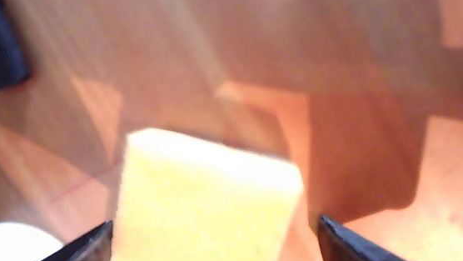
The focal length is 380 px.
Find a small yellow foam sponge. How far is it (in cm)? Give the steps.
Pixel: (206, 207)
Endpoints: (114, 234), (275, 260)
Span in pixels = √((275 - 114)² + (260 - 234)²) = 163 px
Real span ≈ 5.4 cm
Distance from the camera = focal length · real span / span in pixels = 380 · 5.4 / 163 = 12.6 cm
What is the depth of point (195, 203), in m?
0.12
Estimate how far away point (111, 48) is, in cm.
13.2
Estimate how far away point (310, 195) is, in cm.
13.1
